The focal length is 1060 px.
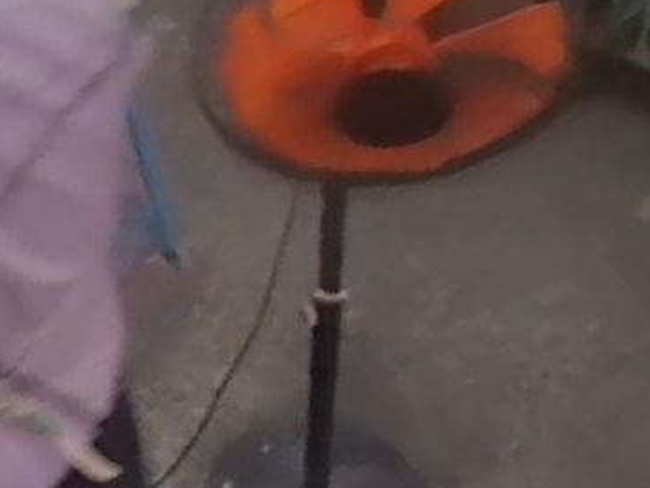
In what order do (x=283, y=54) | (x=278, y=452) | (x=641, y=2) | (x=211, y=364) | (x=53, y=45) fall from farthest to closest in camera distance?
1. (x=641, y=2)
2. (x=211, y=364)
3. (x=278, y=452)
4. (x=283, y=54)
5. (x=53, y=45)

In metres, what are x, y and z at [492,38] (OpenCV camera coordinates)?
(0.149, -0.185, 0.968)

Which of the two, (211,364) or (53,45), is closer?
(53,45)

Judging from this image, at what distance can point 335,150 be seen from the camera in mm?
983

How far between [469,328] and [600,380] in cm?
22.3

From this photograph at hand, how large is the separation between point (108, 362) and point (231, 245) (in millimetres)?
1339

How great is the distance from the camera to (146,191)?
1.999 metres

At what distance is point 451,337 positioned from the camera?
1899 mm

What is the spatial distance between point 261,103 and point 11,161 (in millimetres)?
462

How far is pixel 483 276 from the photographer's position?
76.80 inches

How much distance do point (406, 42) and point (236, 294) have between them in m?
1.193

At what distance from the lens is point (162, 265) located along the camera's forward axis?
203.8 centimetres

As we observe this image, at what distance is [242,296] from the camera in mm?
2038

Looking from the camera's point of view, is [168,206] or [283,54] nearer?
[283,54]

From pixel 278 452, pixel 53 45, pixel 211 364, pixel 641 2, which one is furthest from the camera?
pixel 641 2

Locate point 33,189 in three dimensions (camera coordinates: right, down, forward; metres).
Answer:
(-0.149, -0.027, 0.528)

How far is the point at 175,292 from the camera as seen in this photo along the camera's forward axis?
2.044m

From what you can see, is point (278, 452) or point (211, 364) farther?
point (211, 364)

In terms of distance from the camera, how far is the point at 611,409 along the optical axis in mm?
1843

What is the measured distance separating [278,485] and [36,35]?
135.6cm

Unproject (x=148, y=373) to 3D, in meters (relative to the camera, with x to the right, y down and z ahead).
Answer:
(-0.330, 0.242, 1.980)

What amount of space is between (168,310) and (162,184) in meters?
0.244

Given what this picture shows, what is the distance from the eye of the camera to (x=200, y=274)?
2.039 meters
